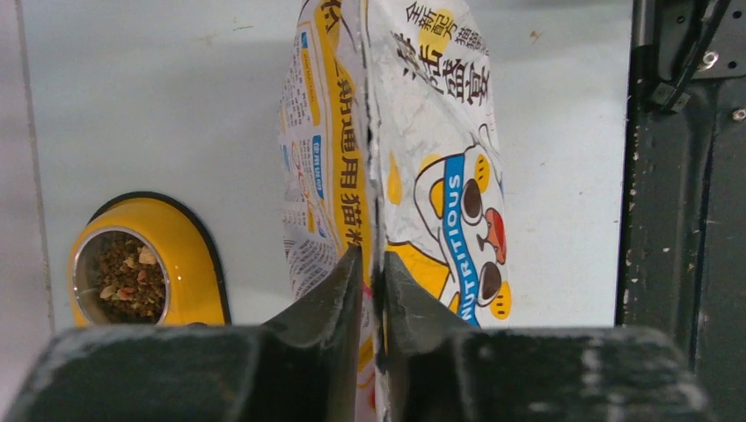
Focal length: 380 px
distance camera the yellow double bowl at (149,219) 0.436 meters
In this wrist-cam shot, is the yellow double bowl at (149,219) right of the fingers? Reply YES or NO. NO
